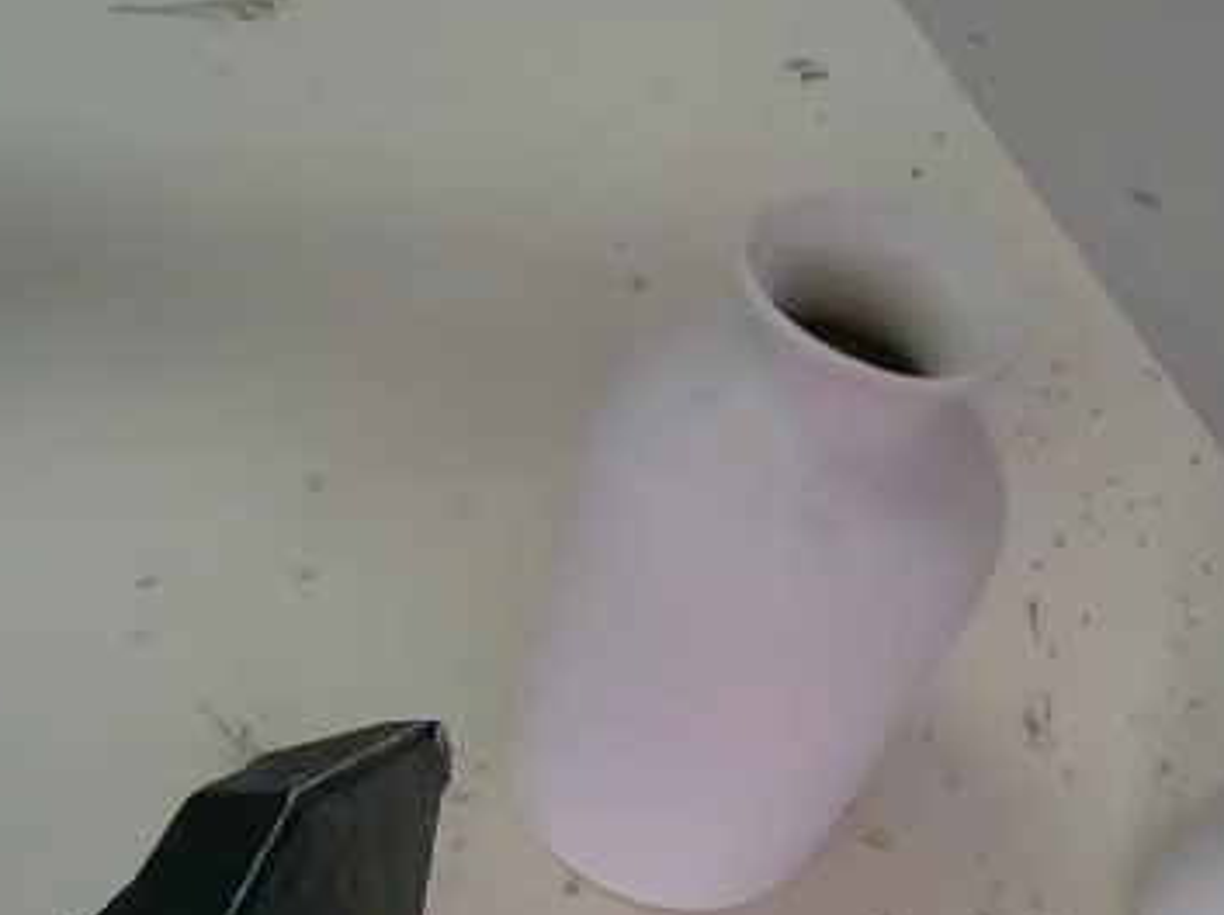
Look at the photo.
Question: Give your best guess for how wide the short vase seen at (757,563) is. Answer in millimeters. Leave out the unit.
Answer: 71

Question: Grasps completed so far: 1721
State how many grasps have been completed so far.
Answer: 1721 grasps

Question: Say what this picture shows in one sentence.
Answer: A pale pinkish-white vase is on a scuffed, off-white surface, with a dark gripper finger reaching in from the bottom edge.

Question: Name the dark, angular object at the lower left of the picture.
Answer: A gripper finger

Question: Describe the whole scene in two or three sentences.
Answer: A smooth, pale pinkish-white vase with a flared rim is on an off-white surface covered in dark specks and scuffs. A black gripper finger pokes in at the lower left, and part of a rounded whitish object shows in the bottom right corner. Beyond the surface's edge, a grey area fills the upper right corner.

